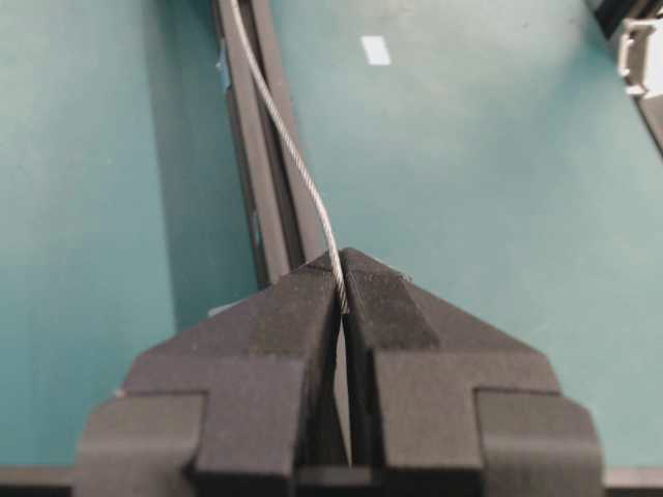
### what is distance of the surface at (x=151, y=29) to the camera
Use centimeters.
28.9 cm

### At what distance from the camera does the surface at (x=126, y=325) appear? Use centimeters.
11.2 cm

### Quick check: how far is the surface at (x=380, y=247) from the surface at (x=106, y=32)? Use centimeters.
15.1 cm

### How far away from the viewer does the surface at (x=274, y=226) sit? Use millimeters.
209 mm

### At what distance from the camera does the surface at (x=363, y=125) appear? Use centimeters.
28.7 cm

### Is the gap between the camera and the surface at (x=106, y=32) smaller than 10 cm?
no

